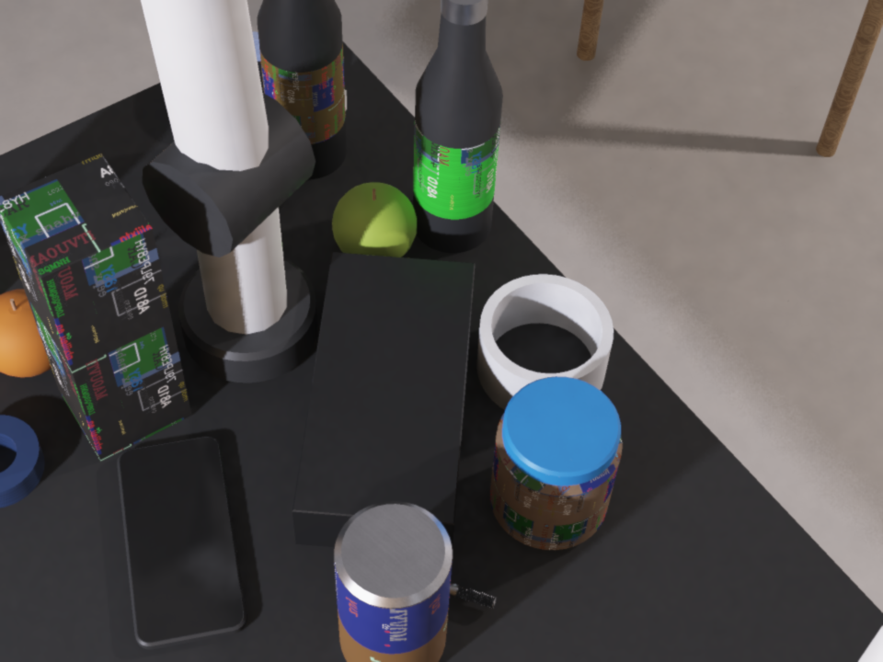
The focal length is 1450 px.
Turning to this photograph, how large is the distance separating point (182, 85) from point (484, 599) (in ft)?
1.201

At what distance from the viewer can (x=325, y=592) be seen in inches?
36.31

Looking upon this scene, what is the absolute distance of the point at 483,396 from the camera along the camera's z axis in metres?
1.011

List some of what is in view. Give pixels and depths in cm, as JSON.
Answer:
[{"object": "box", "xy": [98, 302], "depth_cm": 85.0}]

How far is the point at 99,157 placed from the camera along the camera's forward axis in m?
0.857

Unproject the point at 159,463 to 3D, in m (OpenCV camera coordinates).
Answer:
(-0.188, 0.088, 0.963)

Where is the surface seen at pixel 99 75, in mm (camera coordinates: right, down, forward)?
(-498, -372, 2110)

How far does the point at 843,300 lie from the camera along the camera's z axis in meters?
1.913

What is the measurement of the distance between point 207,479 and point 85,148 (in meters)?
0.323

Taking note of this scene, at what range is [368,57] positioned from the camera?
2.148 meters

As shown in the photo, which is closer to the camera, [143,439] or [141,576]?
[141,576]

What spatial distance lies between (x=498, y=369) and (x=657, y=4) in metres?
1.397

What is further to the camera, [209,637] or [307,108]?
[307,108]

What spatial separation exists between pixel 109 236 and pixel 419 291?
0.252 m

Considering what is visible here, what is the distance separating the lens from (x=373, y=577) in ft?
2.612

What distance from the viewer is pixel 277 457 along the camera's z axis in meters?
0.978

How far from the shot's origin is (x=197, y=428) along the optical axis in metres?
0.989

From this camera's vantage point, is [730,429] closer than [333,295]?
No
